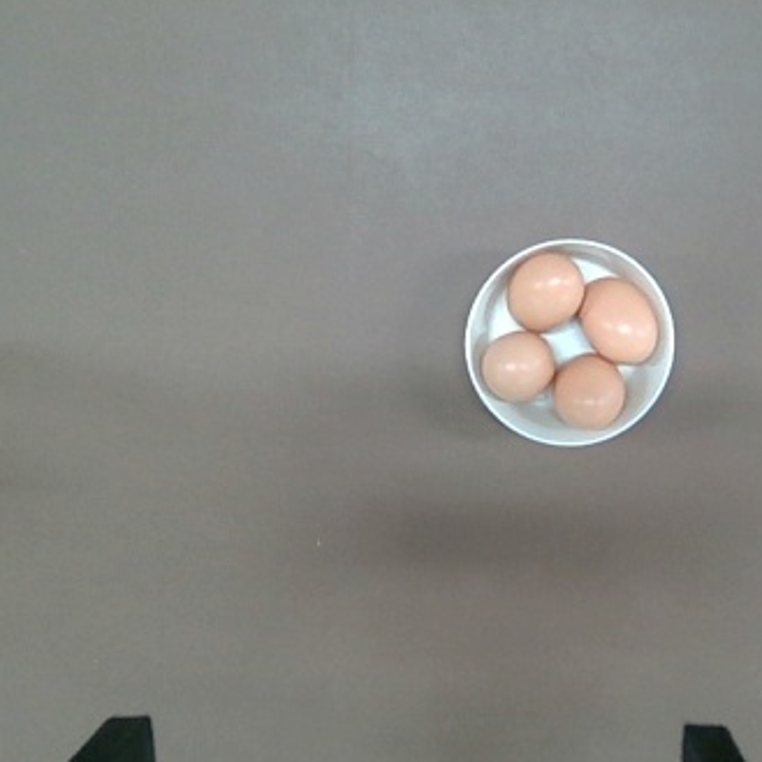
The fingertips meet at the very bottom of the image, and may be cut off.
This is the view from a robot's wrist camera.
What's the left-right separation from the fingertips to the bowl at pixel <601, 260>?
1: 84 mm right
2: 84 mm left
1

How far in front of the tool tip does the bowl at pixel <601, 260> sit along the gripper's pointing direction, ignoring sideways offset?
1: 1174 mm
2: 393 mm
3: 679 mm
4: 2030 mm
2

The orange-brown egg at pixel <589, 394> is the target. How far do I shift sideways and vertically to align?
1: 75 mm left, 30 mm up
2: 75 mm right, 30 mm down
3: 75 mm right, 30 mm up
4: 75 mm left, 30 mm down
3

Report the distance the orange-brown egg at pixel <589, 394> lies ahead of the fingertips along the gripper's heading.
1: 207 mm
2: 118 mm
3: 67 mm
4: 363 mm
4

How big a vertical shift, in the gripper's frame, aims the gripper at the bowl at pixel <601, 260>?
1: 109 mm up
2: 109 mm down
1

